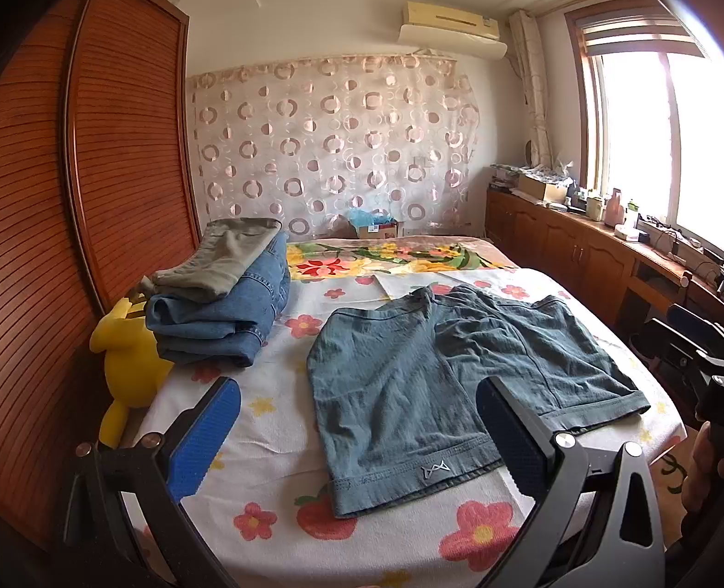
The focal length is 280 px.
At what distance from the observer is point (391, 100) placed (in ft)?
6.09

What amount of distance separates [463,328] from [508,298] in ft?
0.59

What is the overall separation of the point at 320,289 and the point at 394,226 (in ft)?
5.62

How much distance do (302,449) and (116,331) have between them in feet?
1.82

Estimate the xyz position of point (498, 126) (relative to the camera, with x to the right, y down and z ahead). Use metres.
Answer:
(1.171, -1.451, 1.950)

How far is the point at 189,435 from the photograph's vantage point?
0.07m

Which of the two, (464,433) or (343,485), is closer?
(343,485)

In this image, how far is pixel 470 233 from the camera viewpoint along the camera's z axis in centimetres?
238.7

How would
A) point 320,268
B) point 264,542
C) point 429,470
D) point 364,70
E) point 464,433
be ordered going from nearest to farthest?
1. point 264,542
2. point 429,470
3. point 464,433
4. point 320,268
5. point 364,70

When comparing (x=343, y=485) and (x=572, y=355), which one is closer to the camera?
(x=343, y=485)

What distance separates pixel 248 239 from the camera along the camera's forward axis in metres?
0.45

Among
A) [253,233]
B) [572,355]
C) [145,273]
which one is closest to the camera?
[572,355]

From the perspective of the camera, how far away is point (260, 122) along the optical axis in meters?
1.88

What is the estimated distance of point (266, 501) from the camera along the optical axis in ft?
0.63

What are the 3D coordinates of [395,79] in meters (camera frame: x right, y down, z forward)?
(0.273, -1.687, 1.770)

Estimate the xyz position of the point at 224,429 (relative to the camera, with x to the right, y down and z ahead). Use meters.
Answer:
(-0.052, 0.051, 0.091)

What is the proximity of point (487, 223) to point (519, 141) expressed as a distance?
85.4 centimetres

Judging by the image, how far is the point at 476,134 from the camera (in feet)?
6.54

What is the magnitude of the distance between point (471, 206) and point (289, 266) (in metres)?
1.72

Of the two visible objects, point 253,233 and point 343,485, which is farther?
point 253,233

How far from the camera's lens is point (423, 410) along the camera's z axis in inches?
11.02

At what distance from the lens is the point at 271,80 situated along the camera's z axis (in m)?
1.71

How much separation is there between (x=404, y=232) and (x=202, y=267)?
2145mm
